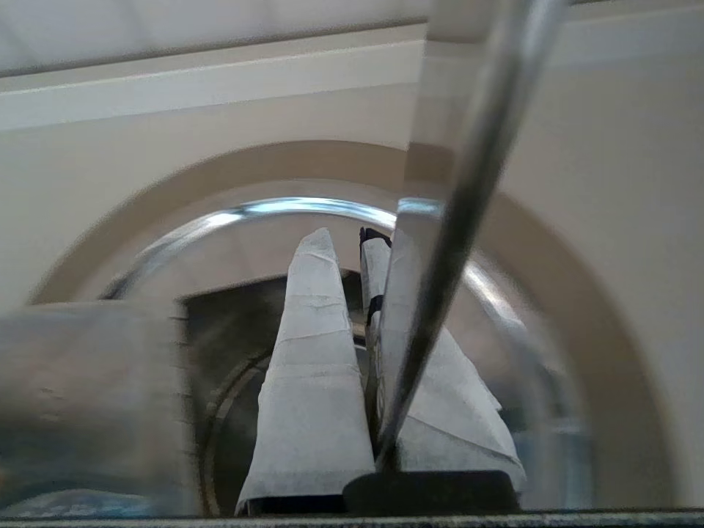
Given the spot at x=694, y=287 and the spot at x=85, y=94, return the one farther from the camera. spot at x=85, y=94
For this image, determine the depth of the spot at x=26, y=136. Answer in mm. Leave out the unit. 293
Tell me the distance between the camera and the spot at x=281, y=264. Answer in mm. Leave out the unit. 245
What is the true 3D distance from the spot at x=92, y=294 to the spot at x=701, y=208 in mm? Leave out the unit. 317
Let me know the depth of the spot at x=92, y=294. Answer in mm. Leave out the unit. 235
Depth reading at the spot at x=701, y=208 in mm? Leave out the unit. 256
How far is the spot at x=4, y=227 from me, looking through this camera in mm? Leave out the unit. 264
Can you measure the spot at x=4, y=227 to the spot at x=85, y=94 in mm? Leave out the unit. 95
